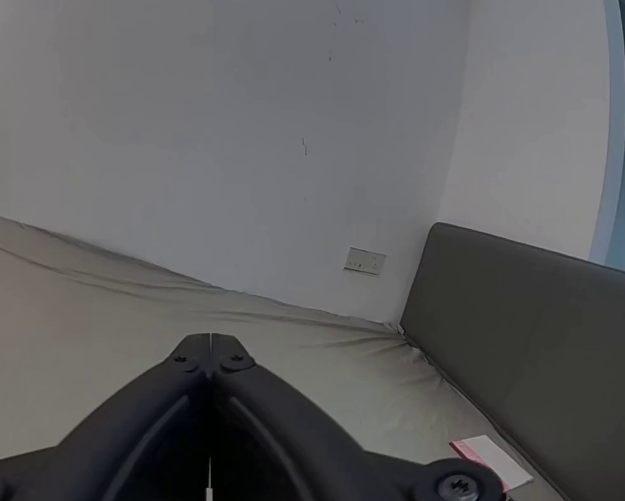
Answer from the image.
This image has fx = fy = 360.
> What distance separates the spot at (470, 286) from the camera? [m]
I'd estimate 1.261 m.
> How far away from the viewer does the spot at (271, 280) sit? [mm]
Depth: 1531 mm.
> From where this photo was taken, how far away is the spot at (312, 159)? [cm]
About 146.2 cm.
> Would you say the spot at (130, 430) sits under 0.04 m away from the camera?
No
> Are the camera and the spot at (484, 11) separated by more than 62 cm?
Yes
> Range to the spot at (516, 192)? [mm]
Maybe 1186 mm.
